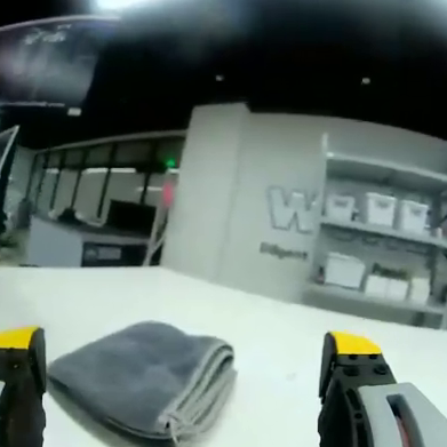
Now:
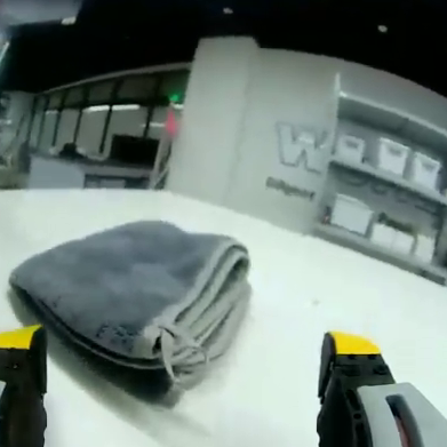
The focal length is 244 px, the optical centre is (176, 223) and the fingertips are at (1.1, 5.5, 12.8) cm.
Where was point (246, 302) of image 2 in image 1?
[231, 386]
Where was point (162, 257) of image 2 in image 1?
[165, 358]
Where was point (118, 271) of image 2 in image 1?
[132, 374]
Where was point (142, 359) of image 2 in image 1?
[155, 432]
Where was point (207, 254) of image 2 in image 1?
[201, 354]
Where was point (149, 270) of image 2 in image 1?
[155, 370]
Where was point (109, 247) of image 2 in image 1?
[120, 349]
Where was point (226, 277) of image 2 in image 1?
[215, 371]
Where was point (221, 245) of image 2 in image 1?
[212, 346]
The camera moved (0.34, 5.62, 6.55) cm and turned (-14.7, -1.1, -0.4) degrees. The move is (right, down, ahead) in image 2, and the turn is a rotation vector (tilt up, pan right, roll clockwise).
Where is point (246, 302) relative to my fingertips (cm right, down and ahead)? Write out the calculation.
Match in image 1: (231, 386)
Lens distortion: too large to triangulate
Estimated depth ≈ 22.6 cm
Right of the camera ≈ 7.0 cm
Down from the camera ≈ 7.8 cm
From the fingertips = (right, down, depth) - fingertips = (7.0, 7.8, 22.6) - (1.1, 5.5, 12.8) = (5.9, 2.3, 9.8) cm
If I closed now, would that point be between the fingertips? no
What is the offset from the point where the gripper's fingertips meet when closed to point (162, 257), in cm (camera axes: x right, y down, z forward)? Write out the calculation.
Match in image 1: (165, 358)
Lens distortion: too large to triangulate
Estimated depth ≈ 21.9 cm
Right of the camera = (x - centre x) * depth / focal length = (162 - 176) * 21.9 / 244 = -1.3 cm
Down from the camera = (y - centre y) * depth / focal length = (257 - 223) * 21.9 / 244 = 3.1 cm
From the fingertips = (right, down, depth) - fingertips = (-1.3, 3.1, 21.9) - (1.1, 5.5, 12.8) = (-2.4, -2.4, 9.1) cm
If I closed now, would that point be between the fingertips? no
